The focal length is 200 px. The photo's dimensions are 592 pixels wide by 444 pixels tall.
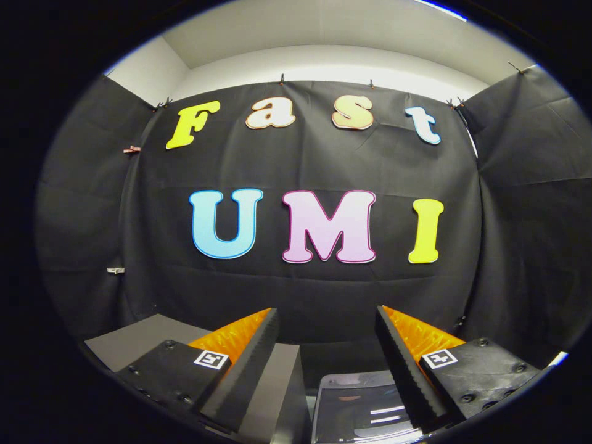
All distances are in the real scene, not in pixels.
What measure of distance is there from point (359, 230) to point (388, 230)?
0.408 feet

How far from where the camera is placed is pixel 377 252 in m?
0.74

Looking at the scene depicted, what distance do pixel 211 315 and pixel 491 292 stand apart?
133.6 cm

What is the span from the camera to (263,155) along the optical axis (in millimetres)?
817

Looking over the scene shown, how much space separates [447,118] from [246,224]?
4.048ft

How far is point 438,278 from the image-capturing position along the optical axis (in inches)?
27.72

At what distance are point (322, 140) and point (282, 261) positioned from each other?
594 millimetres

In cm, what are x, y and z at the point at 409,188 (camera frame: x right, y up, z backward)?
(47.1, 17.0, -74.9)

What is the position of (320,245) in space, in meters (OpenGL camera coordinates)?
(0.094, -0.104, -0.767)

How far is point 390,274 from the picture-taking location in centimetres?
73.1

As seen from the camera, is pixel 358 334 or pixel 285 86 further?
pixel 285 86

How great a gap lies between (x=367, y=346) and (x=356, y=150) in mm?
1015

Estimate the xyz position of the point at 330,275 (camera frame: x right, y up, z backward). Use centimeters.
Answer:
(13.2, -24.2, -75.6)

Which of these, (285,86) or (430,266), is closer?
(430,266)

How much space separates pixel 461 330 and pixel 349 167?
1145mm

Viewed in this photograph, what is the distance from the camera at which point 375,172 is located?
76.7cm

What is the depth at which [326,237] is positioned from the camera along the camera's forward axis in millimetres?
767

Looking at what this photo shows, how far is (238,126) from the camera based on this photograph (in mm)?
839

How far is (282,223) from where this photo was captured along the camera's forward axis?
0.79 metres

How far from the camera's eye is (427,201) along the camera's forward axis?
73.5 cm
